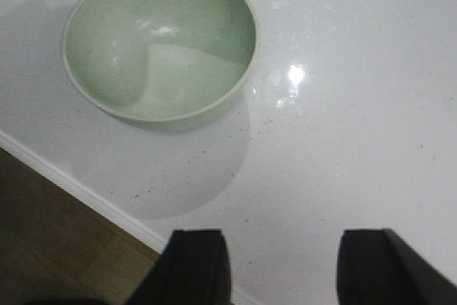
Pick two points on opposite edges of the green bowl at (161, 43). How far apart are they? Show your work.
Real span ≈ 12.7 cm
Edge pixels: (68, 21), (250, 63)
Span in pixels = √((250 − 68)² + (63 − 21)²) = 187 px
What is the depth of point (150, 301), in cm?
8.8
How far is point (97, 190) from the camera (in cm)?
32.2
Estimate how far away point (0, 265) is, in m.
1.01
